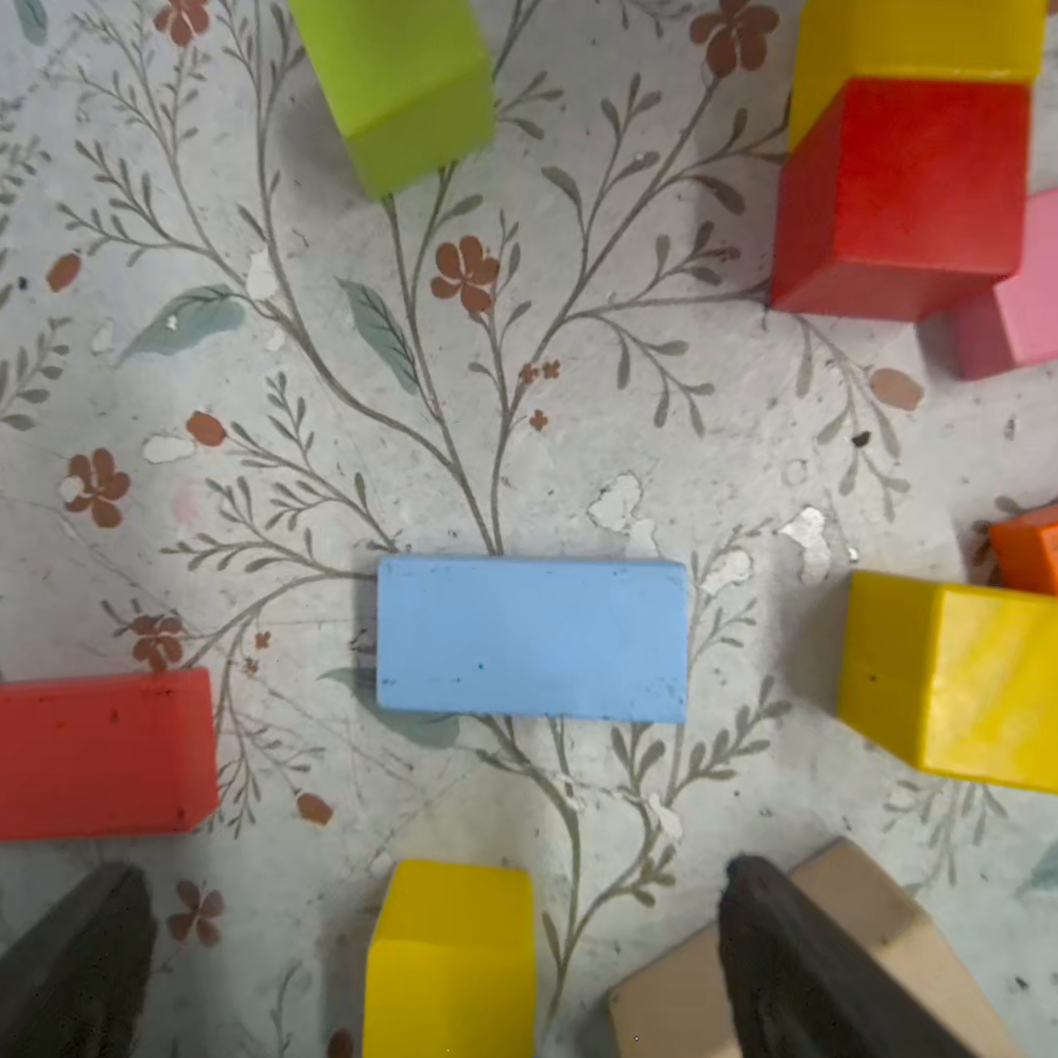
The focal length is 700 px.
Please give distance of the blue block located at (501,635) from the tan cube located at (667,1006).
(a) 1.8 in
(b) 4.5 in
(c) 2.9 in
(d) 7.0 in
(c) 2.9 in
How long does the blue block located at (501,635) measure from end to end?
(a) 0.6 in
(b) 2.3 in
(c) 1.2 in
(b) 2.3 in
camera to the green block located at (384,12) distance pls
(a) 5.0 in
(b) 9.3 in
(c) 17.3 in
(a) 5.0 in
